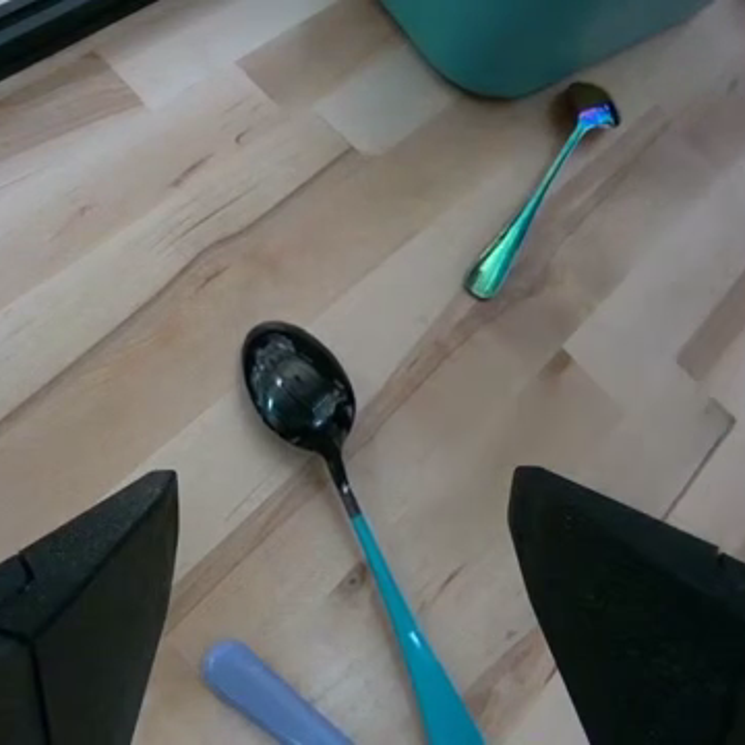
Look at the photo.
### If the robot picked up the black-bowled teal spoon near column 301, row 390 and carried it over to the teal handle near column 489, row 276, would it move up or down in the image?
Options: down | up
up

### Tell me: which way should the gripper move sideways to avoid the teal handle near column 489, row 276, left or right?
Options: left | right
left

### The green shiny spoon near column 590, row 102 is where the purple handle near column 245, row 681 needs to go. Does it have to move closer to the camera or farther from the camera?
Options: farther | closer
farther

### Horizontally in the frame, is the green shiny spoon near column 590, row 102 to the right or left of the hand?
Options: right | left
right

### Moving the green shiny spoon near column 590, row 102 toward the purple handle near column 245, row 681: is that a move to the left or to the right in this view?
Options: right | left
left

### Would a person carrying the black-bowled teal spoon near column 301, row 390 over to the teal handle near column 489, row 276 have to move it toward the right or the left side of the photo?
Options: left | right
right

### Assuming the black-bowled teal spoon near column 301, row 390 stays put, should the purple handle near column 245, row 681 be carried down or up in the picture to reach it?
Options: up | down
up

